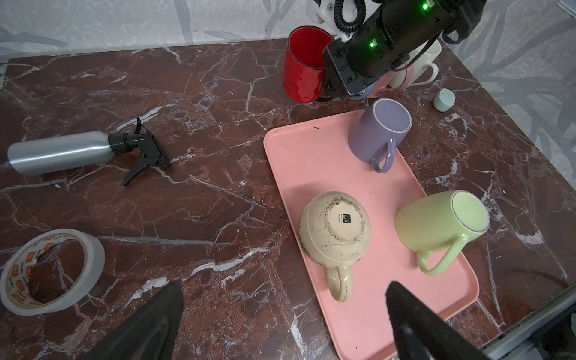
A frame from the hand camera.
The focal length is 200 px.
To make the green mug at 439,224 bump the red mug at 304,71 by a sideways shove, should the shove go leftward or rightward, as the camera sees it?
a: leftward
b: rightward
a

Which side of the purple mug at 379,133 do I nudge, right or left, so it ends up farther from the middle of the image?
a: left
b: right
a

